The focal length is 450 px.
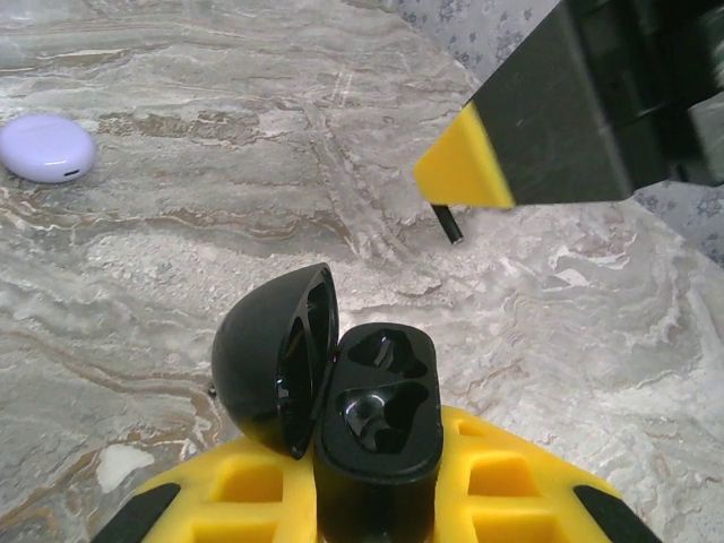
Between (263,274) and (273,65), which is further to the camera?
(273,65)

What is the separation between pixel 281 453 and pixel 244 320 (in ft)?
0.069

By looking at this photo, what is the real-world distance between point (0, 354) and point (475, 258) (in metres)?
0.308

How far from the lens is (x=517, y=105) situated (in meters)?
0.131

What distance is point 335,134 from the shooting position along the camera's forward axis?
40.4 cm

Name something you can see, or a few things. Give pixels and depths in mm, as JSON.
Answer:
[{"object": "black charging case", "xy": [373, 421], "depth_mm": 77}, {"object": "lavender case", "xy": [48, 147], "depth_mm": 259}]

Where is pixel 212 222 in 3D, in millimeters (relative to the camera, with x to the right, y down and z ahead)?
(-102, -33, 291)

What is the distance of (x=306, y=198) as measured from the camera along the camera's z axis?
0.337m

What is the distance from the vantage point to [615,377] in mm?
335

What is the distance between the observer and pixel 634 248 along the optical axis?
0.467 metres

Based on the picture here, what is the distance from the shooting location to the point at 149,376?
0.716 ft

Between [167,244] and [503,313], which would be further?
[503,313]

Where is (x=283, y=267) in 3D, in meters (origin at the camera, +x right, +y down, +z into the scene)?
(-0.055, -0.003, 0.289)

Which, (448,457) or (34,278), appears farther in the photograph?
(34,278)

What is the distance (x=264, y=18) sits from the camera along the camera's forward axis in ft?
1.630

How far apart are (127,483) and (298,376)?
0.163 m

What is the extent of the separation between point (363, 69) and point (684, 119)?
1.434ft

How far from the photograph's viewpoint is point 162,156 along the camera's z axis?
31.2 cm
